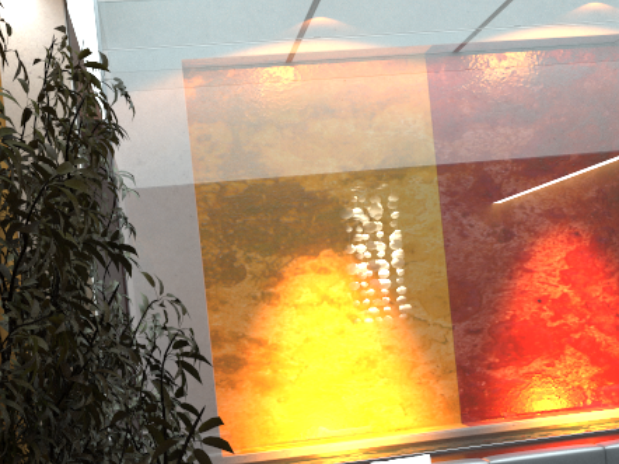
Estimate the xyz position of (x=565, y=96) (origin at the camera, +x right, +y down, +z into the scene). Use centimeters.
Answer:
(183, -97, 888)

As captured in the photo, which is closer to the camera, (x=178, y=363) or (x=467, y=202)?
(x=178, y=363)

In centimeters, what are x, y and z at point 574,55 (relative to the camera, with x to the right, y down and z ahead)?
(190, -126, 891)

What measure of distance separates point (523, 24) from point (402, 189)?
4.84ft

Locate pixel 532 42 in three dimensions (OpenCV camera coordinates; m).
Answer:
(1.59, -1.34, 8.88)

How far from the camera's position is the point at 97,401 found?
252 centimetres

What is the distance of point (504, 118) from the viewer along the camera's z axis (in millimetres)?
8816

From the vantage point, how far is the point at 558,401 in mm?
8716

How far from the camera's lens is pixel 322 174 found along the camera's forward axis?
8639 mm

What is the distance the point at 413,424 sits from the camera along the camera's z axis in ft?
28.2

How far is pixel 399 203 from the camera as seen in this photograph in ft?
28.5

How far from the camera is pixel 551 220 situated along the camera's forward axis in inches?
346

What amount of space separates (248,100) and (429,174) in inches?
52.9

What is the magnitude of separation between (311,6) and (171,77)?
108 centimetres

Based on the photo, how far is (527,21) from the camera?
8.89 meters

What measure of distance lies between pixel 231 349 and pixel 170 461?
536 centimetres

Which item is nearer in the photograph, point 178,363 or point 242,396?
point 178,363

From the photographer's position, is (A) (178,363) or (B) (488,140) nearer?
(A) (178,363)

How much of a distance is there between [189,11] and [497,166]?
2360mm

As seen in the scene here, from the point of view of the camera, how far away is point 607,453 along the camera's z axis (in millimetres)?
7617

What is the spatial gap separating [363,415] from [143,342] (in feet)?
5.17
